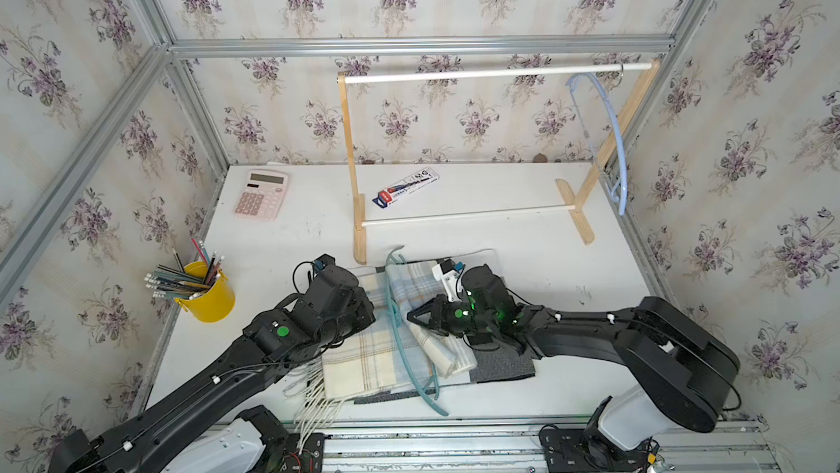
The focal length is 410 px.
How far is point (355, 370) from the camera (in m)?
0.826
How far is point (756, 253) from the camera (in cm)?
79.8
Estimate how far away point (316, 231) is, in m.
1.080
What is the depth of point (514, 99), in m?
1.122
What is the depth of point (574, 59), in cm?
102.6
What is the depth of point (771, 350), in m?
0.760
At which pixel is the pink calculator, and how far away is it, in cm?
(261, 195), 113.1 cm
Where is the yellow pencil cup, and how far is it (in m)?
(218, 305), 0.886 m
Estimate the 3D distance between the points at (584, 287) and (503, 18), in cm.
66.6
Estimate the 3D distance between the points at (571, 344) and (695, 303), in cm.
57.2
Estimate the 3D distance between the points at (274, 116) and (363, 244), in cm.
45.1
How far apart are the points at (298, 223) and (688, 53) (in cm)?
104.8
